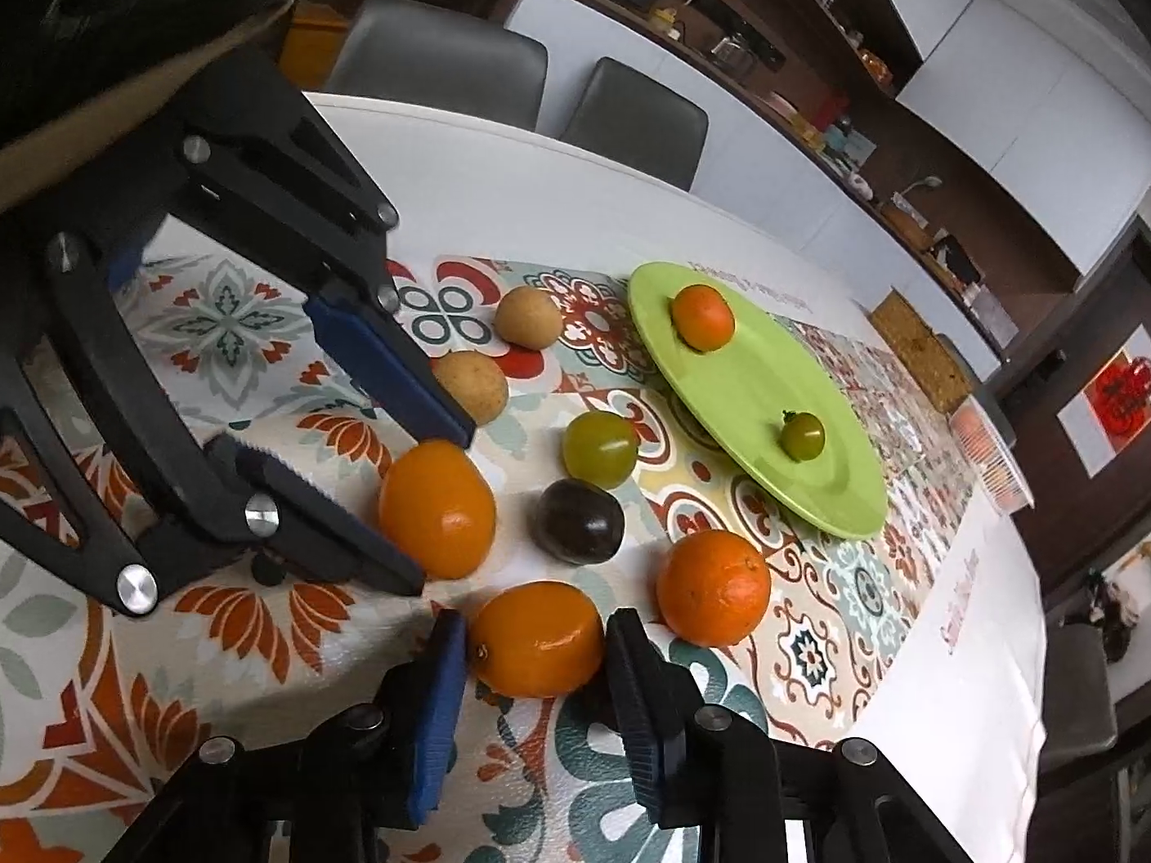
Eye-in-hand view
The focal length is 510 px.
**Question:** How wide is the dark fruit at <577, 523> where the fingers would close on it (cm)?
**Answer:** Close to 2.8cm.

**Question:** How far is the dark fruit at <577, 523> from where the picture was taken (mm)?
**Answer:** 148mm or so.

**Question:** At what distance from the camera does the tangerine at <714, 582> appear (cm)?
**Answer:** 14.6cm or so.

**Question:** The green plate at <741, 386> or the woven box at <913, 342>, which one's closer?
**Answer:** That would be the green plate.

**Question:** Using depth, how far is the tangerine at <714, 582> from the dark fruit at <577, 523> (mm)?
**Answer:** Roughly 46mm in a straight line.

